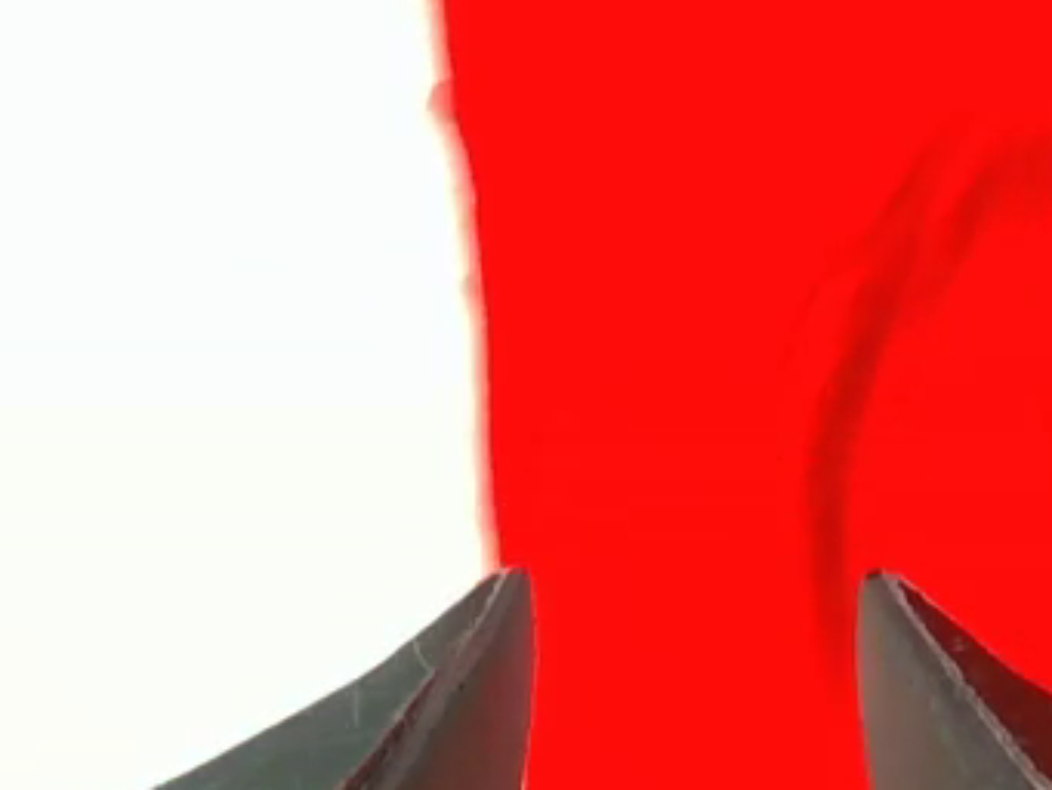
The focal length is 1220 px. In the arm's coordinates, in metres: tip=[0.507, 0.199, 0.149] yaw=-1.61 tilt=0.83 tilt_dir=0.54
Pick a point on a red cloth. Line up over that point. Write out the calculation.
Red cloth: at (908, 32)
Spot straight below the gripper: (1005, 432)
Gap right in the image ≈ -0.021 m
Gap up in the image ≈ 0.079 m
Image right, in the arm's axes = (cos(yaw), sin(yaw)) = (cos(-1.61), sin(-1.61)) = (-0.039, -0.999)
Image up, in the arm's axes = (-sin(yaw), cos(yaw)) = (0.999, -0.039)
Move = gap right × image right + gap up × image up = -0.021 × (-0.039, -0.999) + 0.079 × (0.999, -0.039) = (0.080, 0.018) m
Target = tip + move = (0.507, 0.199) + (0.080, 0.018) = (0.587, 0.217) m
Length of the move = √(0.080² + 0.018²) = 0.082 m
Lined up before moving (within 0.02 m)? 0.082 ≥ 0.02, so no
